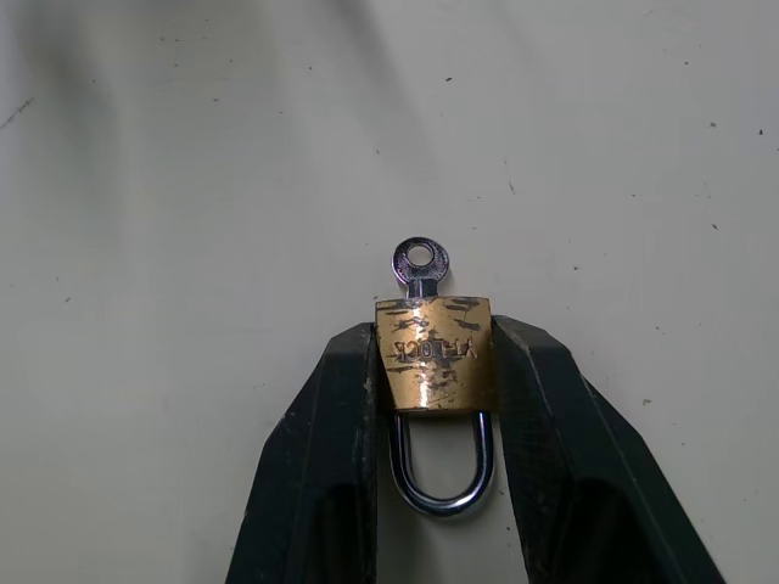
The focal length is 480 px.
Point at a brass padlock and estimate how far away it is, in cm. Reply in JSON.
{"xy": [433, 337], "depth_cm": 9.5}
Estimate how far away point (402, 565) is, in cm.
9.1
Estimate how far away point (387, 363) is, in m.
0.096
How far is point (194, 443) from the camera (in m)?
0.101
